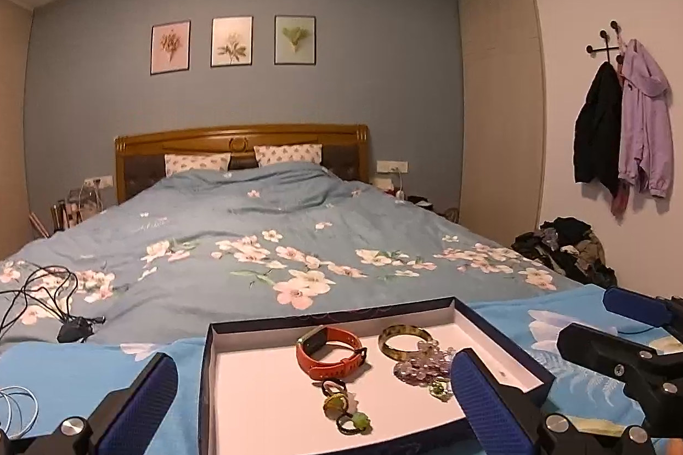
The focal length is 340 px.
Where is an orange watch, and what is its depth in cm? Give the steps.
Position in the image: (316, 338)
Edge pixels: (296, 357), (365, 347)
Apparent size = √((365 − 296)² + (357 − 347)²) = 70 px
True size ≈ 6.9 cm
Depth = focal length × true size / apparent size = 340 × 6.9 / 70 = 33.5 cm
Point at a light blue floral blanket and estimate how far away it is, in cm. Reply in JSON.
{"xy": [201, 249], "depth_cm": 78.2}
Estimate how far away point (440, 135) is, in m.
2.44
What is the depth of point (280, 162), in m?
2.07
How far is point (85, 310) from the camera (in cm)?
60.8
